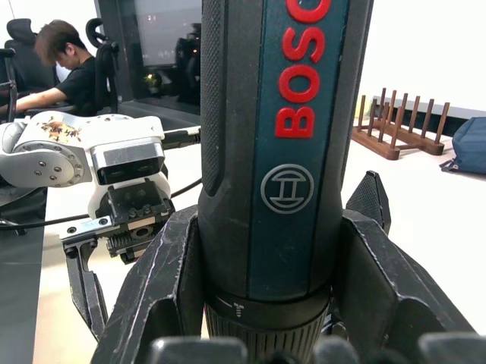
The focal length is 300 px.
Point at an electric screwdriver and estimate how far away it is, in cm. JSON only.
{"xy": [282, 61], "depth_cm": 5.7}
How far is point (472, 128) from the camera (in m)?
0.540
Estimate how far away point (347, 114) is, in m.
0.064
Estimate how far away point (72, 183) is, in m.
0.265
